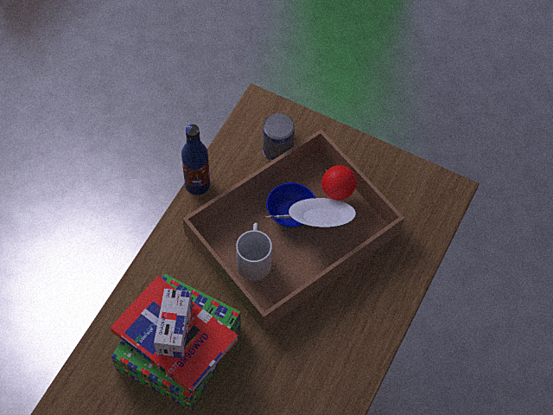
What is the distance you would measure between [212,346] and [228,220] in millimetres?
369

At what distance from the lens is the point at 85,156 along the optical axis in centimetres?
337.3

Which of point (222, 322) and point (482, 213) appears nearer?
point (222, 322)

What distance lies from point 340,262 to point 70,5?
6.456ft

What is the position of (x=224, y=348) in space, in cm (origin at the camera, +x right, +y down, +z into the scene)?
(-10.8, 29.1, 204.4)

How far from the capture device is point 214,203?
2.26m

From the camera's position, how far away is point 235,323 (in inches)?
83.41

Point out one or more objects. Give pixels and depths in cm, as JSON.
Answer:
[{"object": "plate", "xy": [321, 212], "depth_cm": 225.7}, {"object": "bowl", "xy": [285, 201], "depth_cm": 233.3}]

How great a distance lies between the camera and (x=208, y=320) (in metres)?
2.07

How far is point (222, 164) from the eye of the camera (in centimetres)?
238.8

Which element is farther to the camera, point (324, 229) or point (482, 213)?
point (482, 213)

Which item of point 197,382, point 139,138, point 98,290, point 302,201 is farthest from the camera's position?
point 139,138

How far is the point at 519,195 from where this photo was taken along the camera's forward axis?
10.933 ft

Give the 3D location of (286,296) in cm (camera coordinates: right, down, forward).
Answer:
(2.2, 19.8, 221.9)

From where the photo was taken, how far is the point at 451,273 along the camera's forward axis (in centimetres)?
318.5

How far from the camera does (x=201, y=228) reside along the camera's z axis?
229.9cm

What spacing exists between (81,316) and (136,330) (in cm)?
107.7

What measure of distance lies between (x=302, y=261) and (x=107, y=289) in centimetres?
106.3
